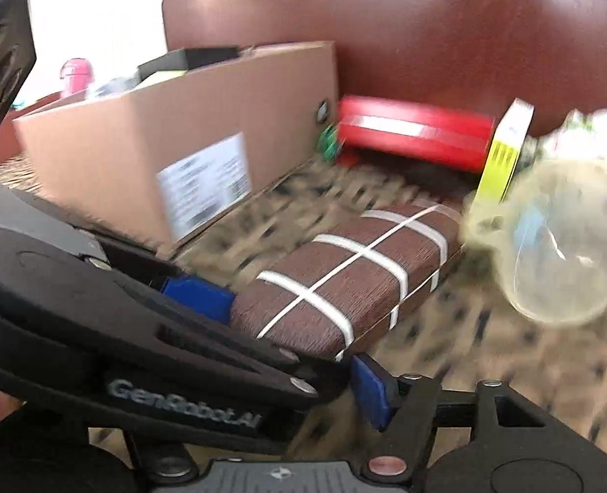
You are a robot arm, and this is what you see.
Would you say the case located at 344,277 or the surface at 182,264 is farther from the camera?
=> My answer is the surface at 182,264.
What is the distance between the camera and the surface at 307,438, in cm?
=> The depth is 13.6 cm.
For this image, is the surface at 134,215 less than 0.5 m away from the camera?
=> Yes
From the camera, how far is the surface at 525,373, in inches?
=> Approximately 5.9 in.
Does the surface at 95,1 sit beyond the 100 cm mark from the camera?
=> No
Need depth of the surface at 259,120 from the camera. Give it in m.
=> About 0.322 m.
